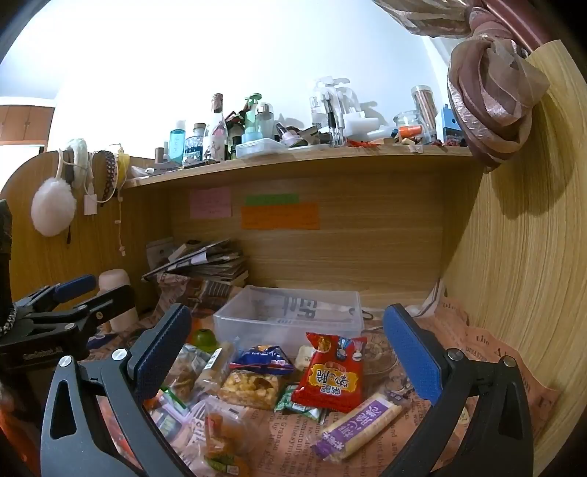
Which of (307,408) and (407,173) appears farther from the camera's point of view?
(407,173)

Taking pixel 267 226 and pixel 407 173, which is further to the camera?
pixel 267 226

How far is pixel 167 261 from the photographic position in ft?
1.998

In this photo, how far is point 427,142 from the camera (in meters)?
0.290

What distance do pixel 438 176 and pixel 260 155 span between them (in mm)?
412

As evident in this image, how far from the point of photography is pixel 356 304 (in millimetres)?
423

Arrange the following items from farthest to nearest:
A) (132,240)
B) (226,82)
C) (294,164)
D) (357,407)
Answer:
(226,82), (132,240), (294,164), (357,407)

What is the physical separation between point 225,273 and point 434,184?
1.783 feet

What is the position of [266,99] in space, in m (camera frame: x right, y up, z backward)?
(-0.058, 0.395, -0.529)

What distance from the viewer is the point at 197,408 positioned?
224mm

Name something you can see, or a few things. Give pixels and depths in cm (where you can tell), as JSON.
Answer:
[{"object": "red packet", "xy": [332, 374], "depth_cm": 24.3}, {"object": "newsprint-pattern cloth", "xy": [477, 352]}, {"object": "purple-and-yellow bar", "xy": [357, 425], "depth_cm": 17.3}, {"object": "blue packet", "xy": [262, 360], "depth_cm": 28.7}, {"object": "clear plastic box", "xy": [289, 315]}]

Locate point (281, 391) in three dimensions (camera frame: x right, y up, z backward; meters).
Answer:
(-0.008, -0.193, -0.251)

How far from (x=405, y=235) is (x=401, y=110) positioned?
31.7 cm

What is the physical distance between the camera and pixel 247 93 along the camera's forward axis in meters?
0.538

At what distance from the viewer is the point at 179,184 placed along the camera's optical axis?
0.499 meters

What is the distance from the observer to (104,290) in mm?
359

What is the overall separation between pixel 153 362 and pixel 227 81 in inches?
28.99

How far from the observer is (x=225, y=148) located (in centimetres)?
40.2
